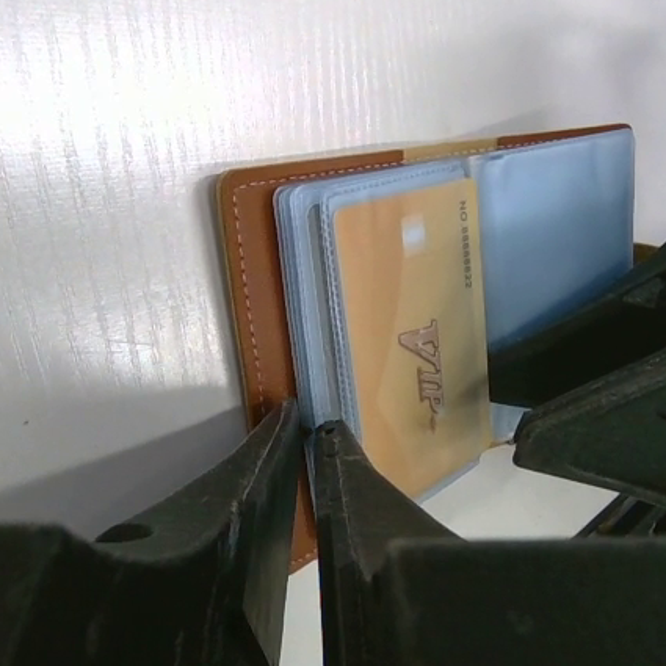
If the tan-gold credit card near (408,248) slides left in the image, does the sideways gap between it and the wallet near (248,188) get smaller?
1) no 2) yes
2)
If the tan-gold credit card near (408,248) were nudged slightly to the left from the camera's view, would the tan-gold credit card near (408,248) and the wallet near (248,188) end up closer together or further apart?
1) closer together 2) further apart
1)
